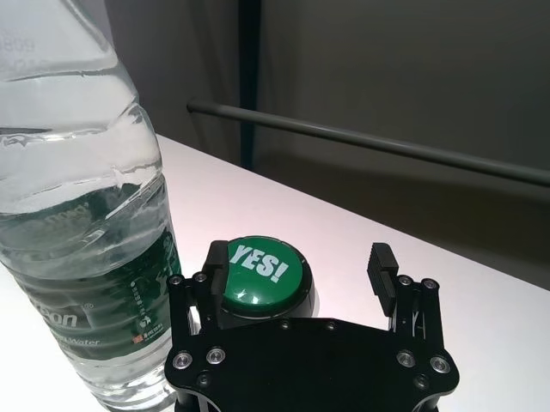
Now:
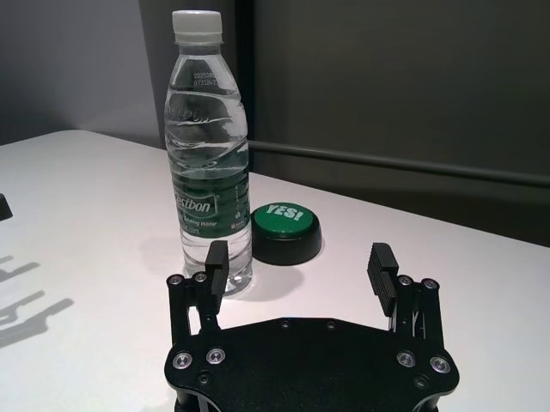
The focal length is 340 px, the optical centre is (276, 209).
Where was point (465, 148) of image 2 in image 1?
[502, 142]
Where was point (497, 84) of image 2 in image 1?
out of view
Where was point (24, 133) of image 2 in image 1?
out of view
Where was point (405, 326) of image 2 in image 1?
on the gripper
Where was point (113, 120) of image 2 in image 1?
hidden
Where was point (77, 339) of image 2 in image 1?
out of view
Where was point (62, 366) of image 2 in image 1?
out of view
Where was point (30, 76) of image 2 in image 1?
out of view
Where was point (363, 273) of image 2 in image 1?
hidden
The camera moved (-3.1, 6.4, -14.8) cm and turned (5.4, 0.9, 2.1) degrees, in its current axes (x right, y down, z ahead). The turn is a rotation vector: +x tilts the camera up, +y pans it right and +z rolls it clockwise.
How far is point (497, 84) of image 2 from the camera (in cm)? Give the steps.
Match in image 1: out of view, so can't triangulate
Depth by eye ≈ 73.9 cm
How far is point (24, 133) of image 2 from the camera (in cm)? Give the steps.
Match in image 1: out of view, so can't triangulate
Depth by eye ≈ 88.7 cm
